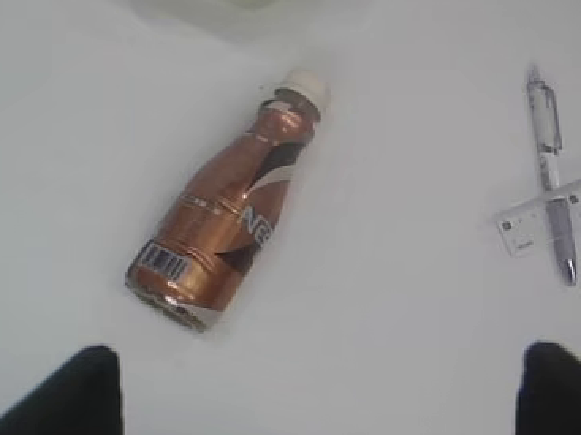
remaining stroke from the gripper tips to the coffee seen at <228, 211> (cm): 29.0
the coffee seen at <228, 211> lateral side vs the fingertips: left
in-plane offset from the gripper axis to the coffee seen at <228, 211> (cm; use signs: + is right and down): (-4.7, 8.6)
